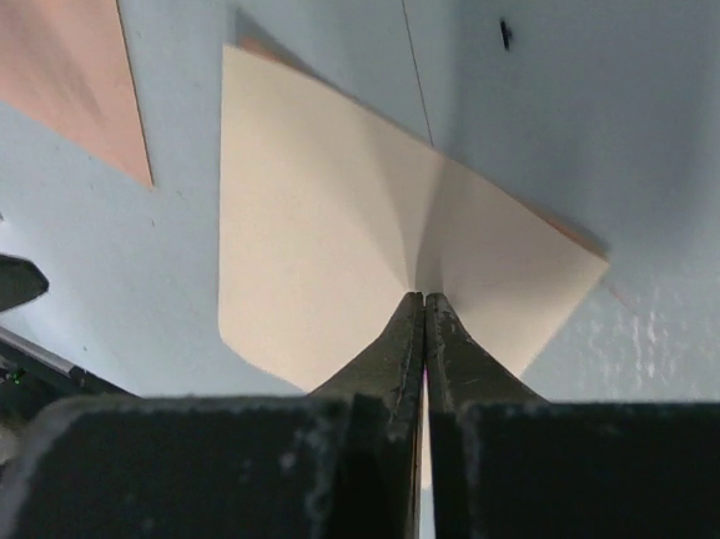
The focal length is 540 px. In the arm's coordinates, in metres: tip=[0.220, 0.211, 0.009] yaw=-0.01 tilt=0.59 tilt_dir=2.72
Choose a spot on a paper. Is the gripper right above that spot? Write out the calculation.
Paper: pixel (361, 221)
Spot straight below the gripper: (429, 297)
Offset right in the picture ≈ -0.022 m
Offset up in the picture ≈ 0.019 m
Picture right, in the arm's axes = (cos(yaw), sin(yaw)) = (cos(-0.01), sin(-0.01)) = (1.000, -0.010)
Picture up, in the arm's axes = (-sin(yaw), cos(yaw)) = (0.010, 1.000)
Move = offset right · picture right + offset up · picture up = -0.022 · (1.000, -0.010) + 0.019 · (0.010, 1.000) = (-0.022, 0.019) m
Target = tip + move = (0.220, 0.211) + (-0.022, 0.019) = (0.198, 0.230) m
Length of the move = √((-0.022)² + 0.019²) = 0.029 m
Lined up (within 0.02 m)? 0.029 ≥ 0.02, so no
